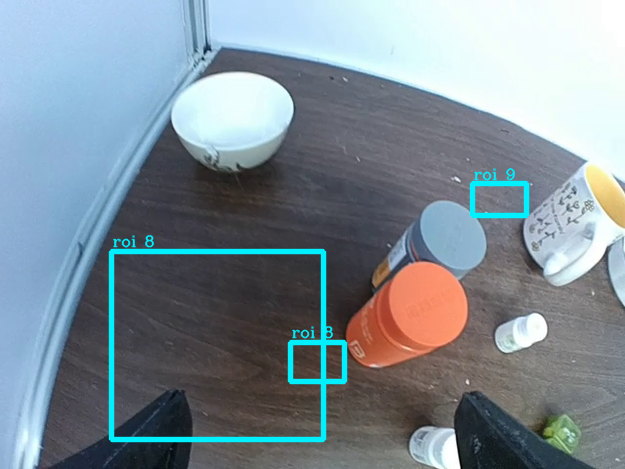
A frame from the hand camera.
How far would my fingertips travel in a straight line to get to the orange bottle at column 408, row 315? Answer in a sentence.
From the end effector fingertips to the orange bottle at column 408, row 315 it is 3.7 in.
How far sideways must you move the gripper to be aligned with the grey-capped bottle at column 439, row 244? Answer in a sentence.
Laterally, the grey-capped bottle at column 439, row 244 lies away from the gripper tips by 2.9 in right.
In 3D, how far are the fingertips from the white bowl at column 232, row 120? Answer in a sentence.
From the end effector fingertips to the white bowl at column 232, row 120 it is 12.6 in.
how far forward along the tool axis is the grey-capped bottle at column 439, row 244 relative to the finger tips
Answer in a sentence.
The forward distance from the fingertips along the tool axis to the grey-capped bottle at column 439, row 244 is 4.7 in.
